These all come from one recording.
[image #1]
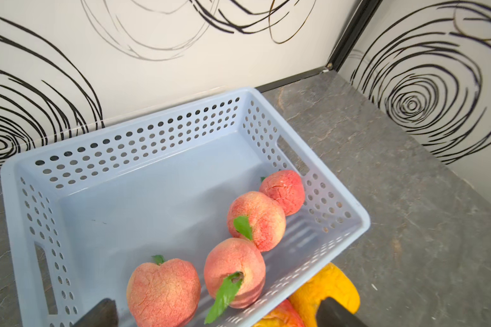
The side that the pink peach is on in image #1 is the left.
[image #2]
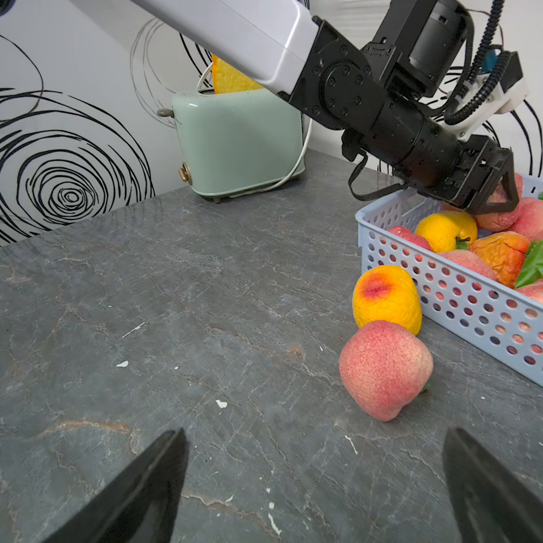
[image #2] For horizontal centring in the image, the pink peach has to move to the left.
